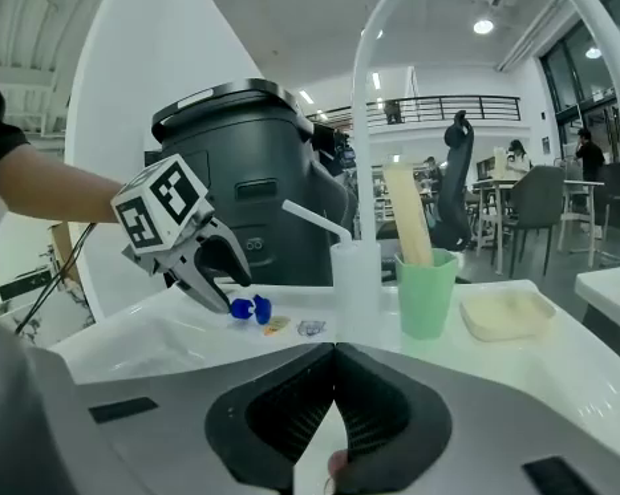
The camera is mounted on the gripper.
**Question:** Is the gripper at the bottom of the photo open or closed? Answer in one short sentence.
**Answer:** Its jaw tips are together, so it looks closed.

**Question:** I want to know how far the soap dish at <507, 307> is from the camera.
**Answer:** Roughly 18.2cm.

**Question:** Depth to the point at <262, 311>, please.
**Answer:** Roughly 27.9cm.

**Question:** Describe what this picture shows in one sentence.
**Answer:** A gripper's jaws are in the foreground over a white sink-like surface holding a green cup, a white bottle with an angled spout, a pale dish and a small blue object, while a second gripper with black-and-white markers reaches in from the left and people and tables are visible in the room behind.

